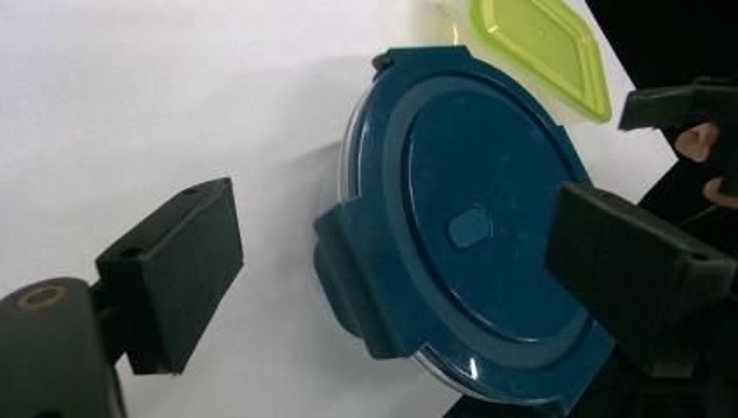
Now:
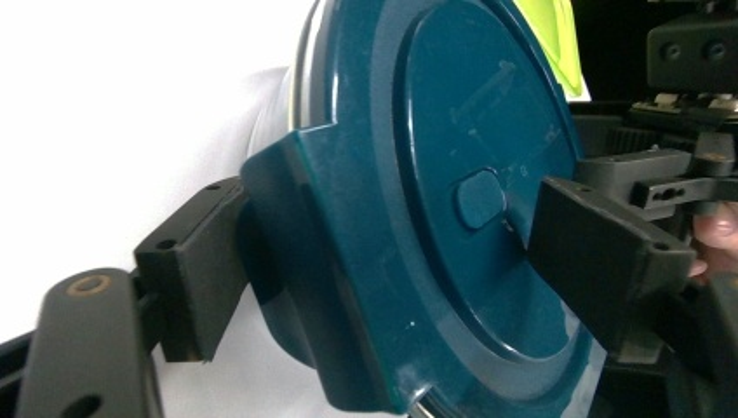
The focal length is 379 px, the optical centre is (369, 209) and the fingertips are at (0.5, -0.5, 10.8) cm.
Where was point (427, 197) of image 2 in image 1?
[424, 231]
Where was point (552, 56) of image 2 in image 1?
[574, 94]
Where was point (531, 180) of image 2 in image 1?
[519, 209]
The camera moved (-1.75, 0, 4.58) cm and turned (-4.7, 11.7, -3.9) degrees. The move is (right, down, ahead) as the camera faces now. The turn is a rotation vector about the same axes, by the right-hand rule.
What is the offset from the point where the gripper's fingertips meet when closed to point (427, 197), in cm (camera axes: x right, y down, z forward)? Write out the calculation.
In image 1: (424, 231)
Lens distortion: small
Without the rotation = (424, 231) rotated by (4.7, -11.7, 3.9) degrees = (346, 201)
Disparity in x = 346 - 427 = -81 px
Pixels from centre = 346 - 369 = -23 px
Depth = (focal length · move right - pixels from centre · move ahead) / disparity = (379 · (-1.75) - (-23) · 4.58) / (-81) = (-663.25 - (-105.34)) / (-81) = -557.91 / (-81) = 6.9 cm
Right of the camera = (x - centre x) · depth / focal length = (427 - 369) · 6.9 / 379 = 1.1 cm
Down from the camera = (y - centre y) · depth / focal length = (197 - 209) · 6.9 / 379 = -0.2 cm
From the fingertips = (right, down, depth) - fingertips = (1.1, -0.2, 6.9) - (0.5, -0.5, 10.8) = (0.6, 0.3, -3.9) cm
Would the fingertips close on that exact spot? maybe
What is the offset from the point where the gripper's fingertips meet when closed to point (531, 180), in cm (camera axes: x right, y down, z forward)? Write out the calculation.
In image 1: (519, 209)
Lens distortion: small
Without the rotation = (519, 209) rotated by (4.7, -11.7, 3.9) degrees = (436, 186)
Disparity in x = 436 - 531 = -95 px
Pixels from centre = 436 - 369 = 67 px
Depth = (focal length · move right - pixels from centre · move ahead) / disparity = (379 · (-1.75) - 67 · 4.58) / (-95) = (-663.25 - 306.86) / (-95) = -970.11 / (-95) = 10.2 cm
Right of the camera = (x - centre x) · depth / focal length = (531 - 369) · 10.2 / 379 = 4.4 cm
Down from the camera = (y - centre y) · depth / focal length = (180 - 209) · 10.2 / 379 = -0.8 cm
From the fingertips = (right, down, depth) - fingertips = (4.4, -0.8, 10.2) - (0.5, -0.5, 10.8) = (3.9, -0.3, -0.6) cm
Would the fingertips close on that exact spot? maybe
